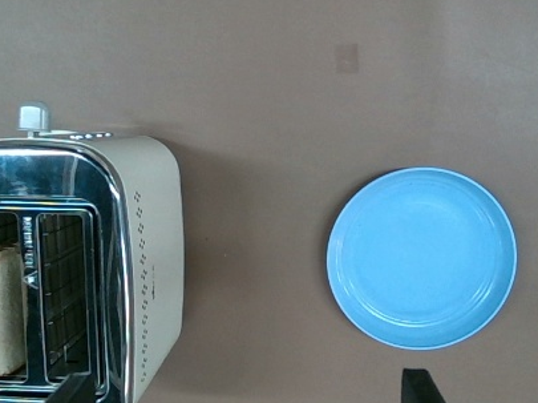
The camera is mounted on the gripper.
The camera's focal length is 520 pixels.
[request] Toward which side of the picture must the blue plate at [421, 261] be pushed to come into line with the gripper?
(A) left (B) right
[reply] A
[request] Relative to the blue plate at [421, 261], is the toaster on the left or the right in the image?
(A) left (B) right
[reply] A
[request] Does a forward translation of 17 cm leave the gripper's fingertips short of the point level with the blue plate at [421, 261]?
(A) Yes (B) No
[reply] A
